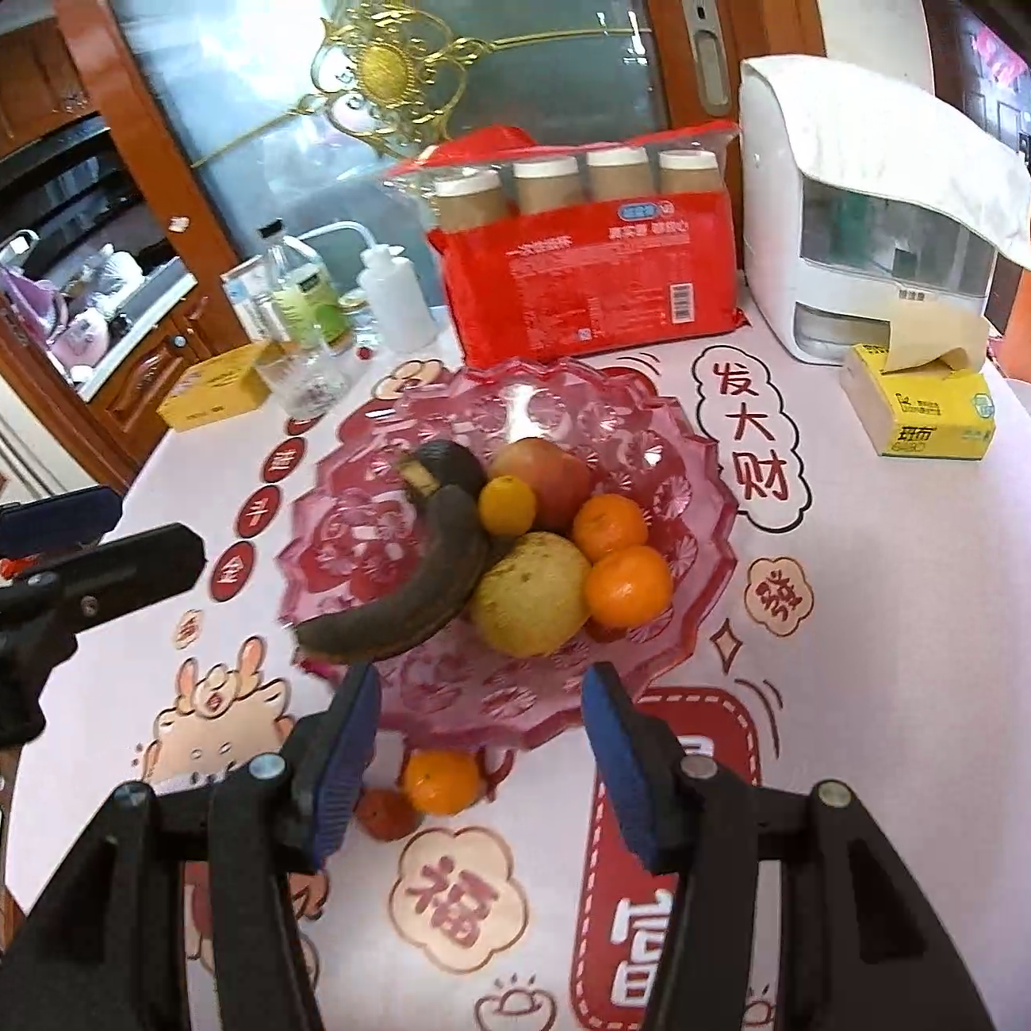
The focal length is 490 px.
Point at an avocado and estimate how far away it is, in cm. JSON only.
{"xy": [452, 465], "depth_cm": 30.7}
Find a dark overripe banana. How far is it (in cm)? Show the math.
Position in the image: (416, 592)
Endpoints: (334, 661), (478, 520)
Size in the image = sqrt((478 - 334)**2 + (661 - 520)**2) = 202 px
True size ~ 11.0 cm
Distance = focal length * true size / size in the image = 490 * 11.0 / 202 = 26.7 cm
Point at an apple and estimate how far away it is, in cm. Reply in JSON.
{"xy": [547, 477], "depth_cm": 29.1}
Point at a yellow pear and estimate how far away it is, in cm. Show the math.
Position in the image: (531, 592)
Endpoints: (490, 646), (580, 552)
Size in the image = sqrt((580 - 490)**2 + (646 - 552)**2) = 130 px
True size ~ 6.9 cm
Distance = focal length * true size / size in the image = 490 * 6.9 / 130 = 26.0 cm
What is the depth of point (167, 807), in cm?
6.2
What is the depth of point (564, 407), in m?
0.341
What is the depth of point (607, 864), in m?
0.210
